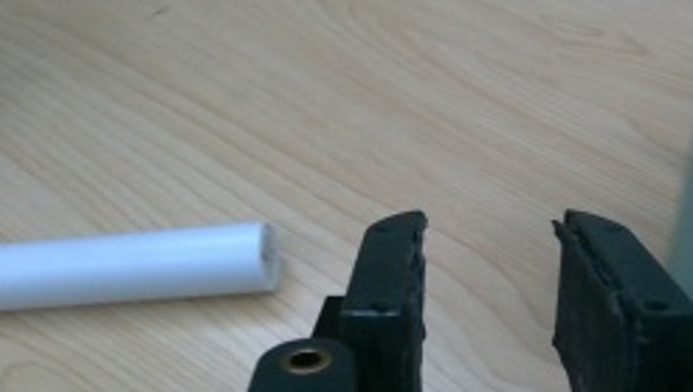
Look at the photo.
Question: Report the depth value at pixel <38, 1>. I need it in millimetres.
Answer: Roughly 405 millimetres

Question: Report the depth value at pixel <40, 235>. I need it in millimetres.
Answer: Roughly 274 millimetres

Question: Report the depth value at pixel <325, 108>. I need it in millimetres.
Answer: Roughly 297 millimetres

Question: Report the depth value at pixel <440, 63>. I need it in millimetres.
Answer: Roughly 305 millimetres

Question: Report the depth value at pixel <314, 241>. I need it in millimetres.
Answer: Roughly 247 millimetres

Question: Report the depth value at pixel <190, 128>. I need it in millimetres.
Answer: Roughly 303 millimetres

